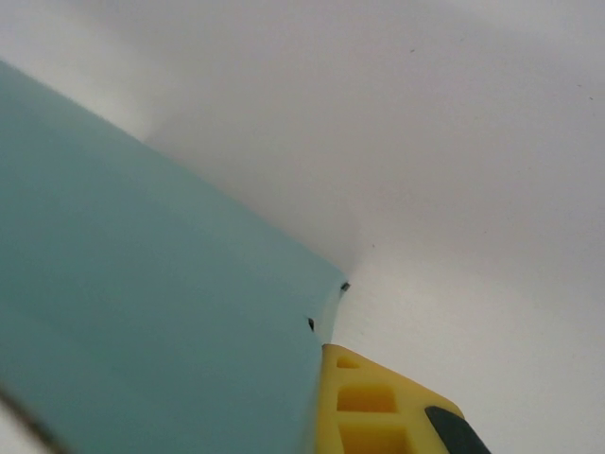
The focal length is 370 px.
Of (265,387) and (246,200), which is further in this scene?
(246,200)

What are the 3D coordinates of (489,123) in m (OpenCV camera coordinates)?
(0.101, -0.056, 0.200)

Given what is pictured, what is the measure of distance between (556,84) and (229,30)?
18.8 centimetres

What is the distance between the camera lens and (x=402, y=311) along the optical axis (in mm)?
198

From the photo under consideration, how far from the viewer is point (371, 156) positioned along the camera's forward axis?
206 mm

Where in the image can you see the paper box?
[142,303]

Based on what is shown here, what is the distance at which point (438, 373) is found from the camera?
0.634 feet

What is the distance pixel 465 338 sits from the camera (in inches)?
7.60

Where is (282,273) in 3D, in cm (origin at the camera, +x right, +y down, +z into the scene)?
(-1.2, 2.5, 19.8)

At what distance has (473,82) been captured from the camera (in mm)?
203

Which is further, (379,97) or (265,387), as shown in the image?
(379,97)

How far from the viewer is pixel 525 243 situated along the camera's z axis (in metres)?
0.193

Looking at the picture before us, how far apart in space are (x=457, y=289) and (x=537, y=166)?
0.258ft

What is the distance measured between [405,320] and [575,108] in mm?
146

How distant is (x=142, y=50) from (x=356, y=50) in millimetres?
132

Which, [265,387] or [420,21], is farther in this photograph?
[420,21]

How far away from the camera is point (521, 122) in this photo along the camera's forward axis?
19.8cm

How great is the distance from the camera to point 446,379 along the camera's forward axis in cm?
19.2
